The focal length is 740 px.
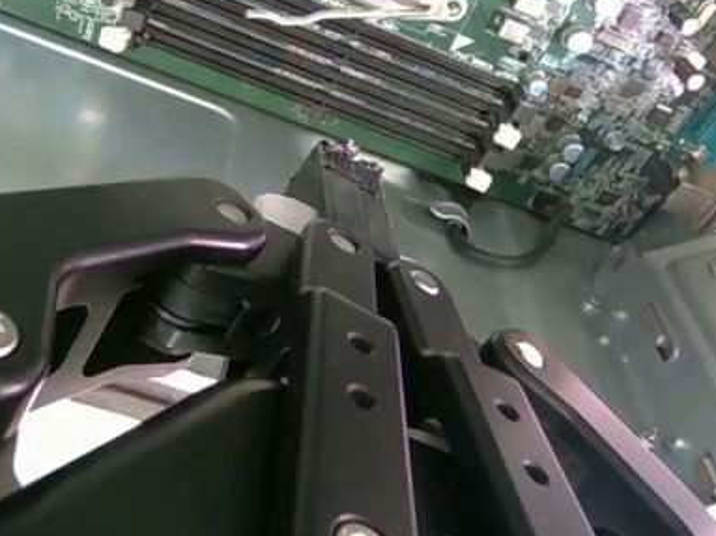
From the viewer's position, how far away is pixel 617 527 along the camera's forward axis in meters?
0.10

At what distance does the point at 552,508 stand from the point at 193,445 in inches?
1.56

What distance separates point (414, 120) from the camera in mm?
283

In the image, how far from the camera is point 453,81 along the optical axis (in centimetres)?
27.5

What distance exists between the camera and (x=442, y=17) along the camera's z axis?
260 millimetres

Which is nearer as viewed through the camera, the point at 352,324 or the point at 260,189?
the point at 352,324

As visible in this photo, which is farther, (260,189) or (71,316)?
(260,189)

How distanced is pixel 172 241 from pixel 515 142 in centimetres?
19.2

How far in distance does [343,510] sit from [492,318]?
0.647ft

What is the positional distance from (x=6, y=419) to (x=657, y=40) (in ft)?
0.85

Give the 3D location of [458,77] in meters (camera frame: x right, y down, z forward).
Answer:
(0.036, -0.070, 0.272)

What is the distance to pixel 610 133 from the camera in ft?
0.96

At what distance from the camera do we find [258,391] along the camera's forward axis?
8.9 cm

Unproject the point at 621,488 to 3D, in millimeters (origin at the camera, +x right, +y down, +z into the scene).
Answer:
(36, 30, 107)

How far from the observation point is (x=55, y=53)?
254mm

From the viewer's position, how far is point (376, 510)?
0.235 feet
